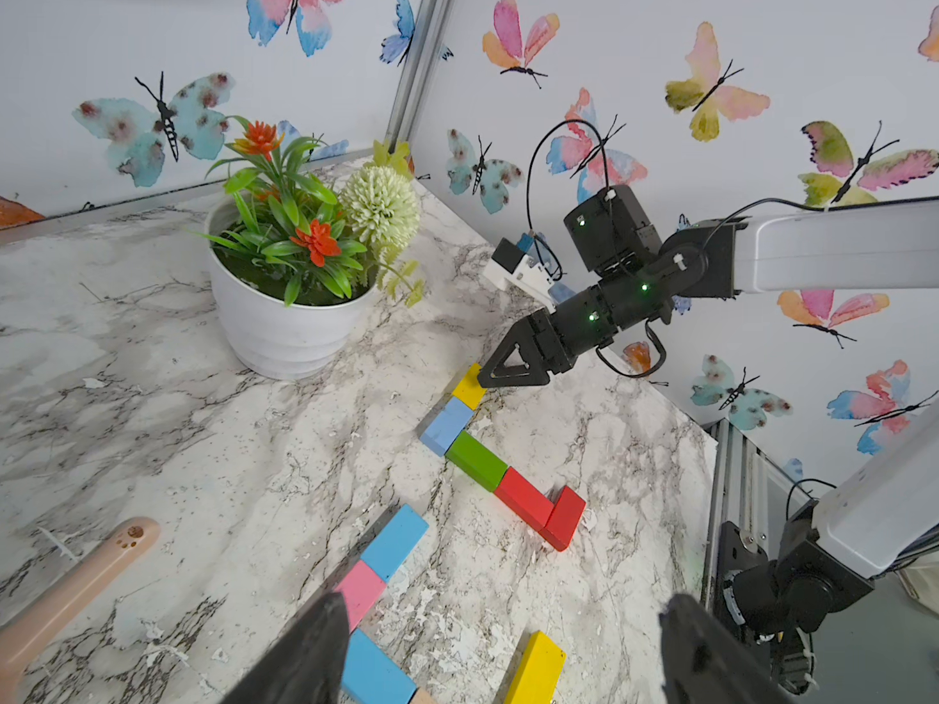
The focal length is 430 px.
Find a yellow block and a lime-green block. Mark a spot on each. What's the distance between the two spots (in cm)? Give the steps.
Yellow block: pixel (541, 666), depth ≈ 35.2 cm
Lime-green block: pixel (468, 452), depth ≈ 43.7 cm
Difference in the image plane ≈ 16.1 cm
Depth difference = 43.7 − 35.2 = 8.5 cm
Straight-line distance = √(difference in the image plane² + depth difference²) = √(16.1² + 8.5²) = 18.2 cm
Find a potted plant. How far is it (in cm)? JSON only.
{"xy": [306, 244], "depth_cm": 30.2}
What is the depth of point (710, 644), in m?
0.075
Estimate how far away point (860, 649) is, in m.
0.574
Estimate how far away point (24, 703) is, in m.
0.229
